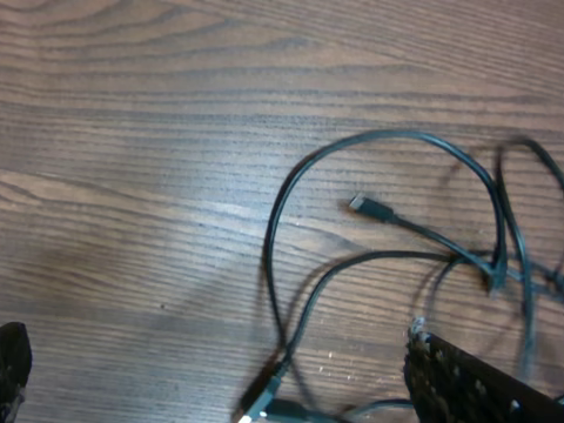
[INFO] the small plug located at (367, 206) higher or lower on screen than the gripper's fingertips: higher
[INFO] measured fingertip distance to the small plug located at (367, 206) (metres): 0.19
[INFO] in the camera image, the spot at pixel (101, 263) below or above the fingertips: above
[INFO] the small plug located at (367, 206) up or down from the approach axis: down
